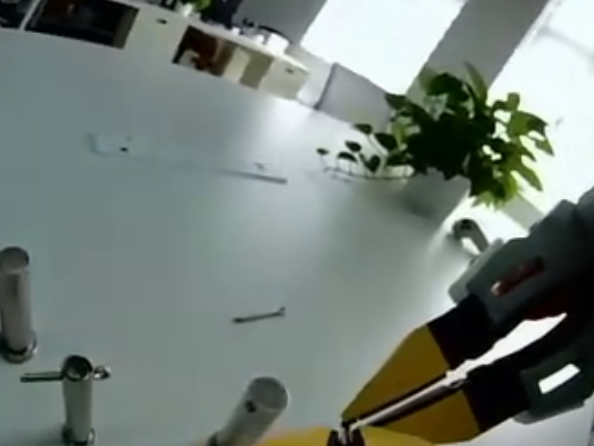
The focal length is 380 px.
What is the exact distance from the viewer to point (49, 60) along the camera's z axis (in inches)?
22.66

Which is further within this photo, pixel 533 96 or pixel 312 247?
pixel 533 96

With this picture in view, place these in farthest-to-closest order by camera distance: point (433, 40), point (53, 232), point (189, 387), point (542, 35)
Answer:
point (433, 40)
point (542, 35)
point (53, 232)
point (189, 387)

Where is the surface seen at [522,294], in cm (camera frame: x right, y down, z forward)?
(8.7, 2.7, 12.9)

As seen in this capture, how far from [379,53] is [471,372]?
3.721m

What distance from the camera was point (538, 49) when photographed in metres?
2.213

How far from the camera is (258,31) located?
3678 millimetres

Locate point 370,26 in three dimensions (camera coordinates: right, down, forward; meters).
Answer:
(0.693, -2.016, 3.503)

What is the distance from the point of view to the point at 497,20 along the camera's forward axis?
234.6 cm

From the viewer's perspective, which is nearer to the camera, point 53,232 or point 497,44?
point 53,232

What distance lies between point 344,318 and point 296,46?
4.494 meters

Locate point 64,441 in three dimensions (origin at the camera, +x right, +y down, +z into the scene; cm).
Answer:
(-12.3, 10.6, 14.6)

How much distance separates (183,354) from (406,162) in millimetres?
670

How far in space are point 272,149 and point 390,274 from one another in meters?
0.335

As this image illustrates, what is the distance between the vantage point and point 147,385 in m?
0.203

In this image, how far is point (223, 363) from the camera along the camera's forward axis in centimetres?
24.7

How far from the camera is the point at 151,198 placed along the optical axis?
1.224ft

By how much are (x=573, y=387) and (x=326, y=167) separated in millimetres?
685

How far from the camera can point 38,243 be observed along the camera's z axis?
24.7 cm

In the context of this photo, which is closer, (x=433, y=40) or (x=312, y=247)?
(x=312, y=247)

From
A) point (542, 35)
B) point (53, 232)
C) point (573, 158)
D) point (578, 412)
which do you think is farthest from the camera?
point (542, 35)

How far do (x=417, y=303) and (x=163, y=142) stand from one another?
1.313ft

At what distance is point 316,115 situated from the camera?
1.260 metres
